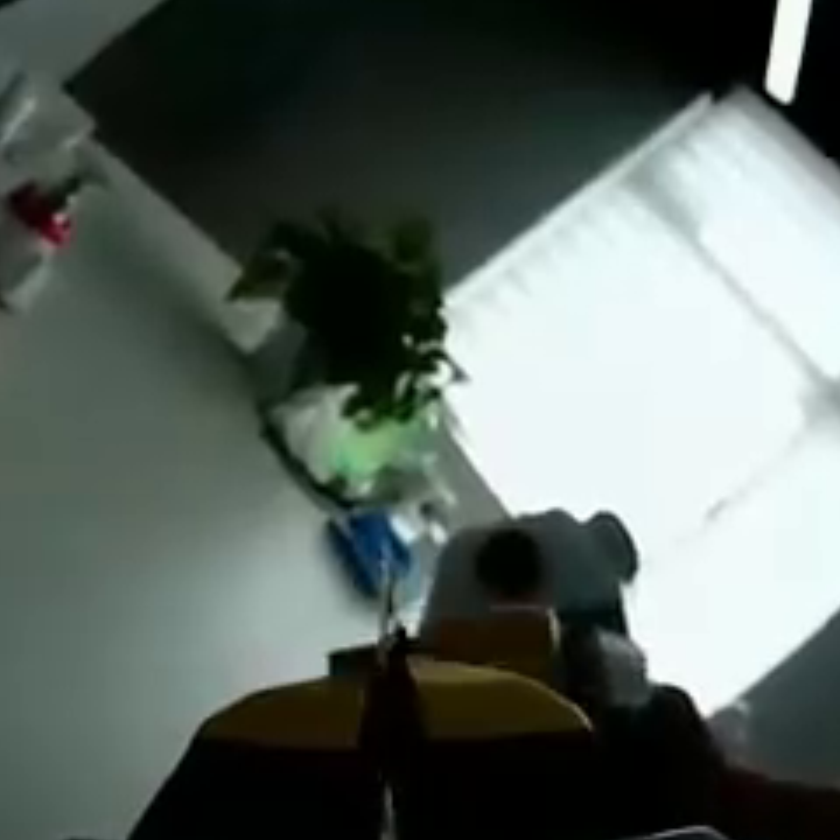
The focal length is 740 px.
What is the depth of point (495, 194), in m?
2.847
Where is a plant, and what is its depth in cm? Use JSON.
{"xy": [358, 292], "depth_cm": 117.2}
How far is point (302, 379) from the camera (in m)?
1.102
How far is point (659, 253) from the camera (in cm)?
263.3
